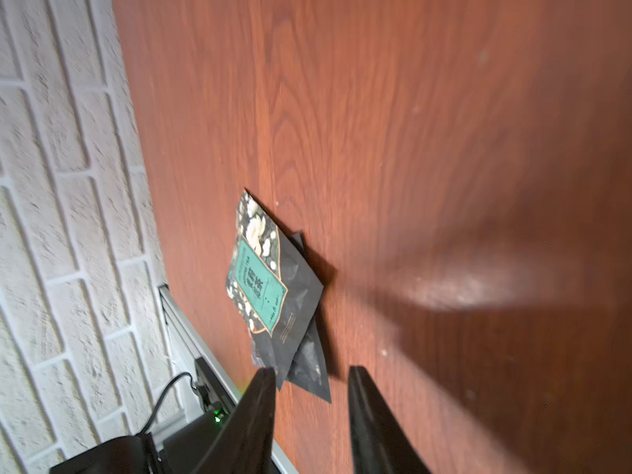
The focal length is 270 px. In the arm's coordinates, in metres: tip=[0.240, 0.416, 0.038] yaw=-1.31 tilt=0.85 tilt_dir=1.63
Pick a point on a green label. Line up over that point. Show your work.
Green label: at (263, 283)
Spot straight below the gripper: (366, 347)
Gap right in the picture ≈ -0.068 m
Gap up in the picture ≈ 0.004 m
Picture right, in the arm's axes = (cos(yaw), sin(yaw)) = (cos(-1.31), sin(-1.31)) = (0.258, -0.966)
Picture up, in the arm's axes = (-sin(yaw), cos(yaw)) = (0.966, 0.258)
Move = gap right × picture right + gap up × picture up = -0.068 × (0.258, -0.966) + 0.004 × (0.966, 0.258) = (-0.014, 0.067) m
Goal = tip + move = (0.240, 0.416) + (-0.014, 0.067) = (0.226, 0.483) m
Distance to move = √((-0.014)² + 0.067²) = 0.068 m
Lined up already (within 0.02 m)? 0.068 ≥ 0.02, so no
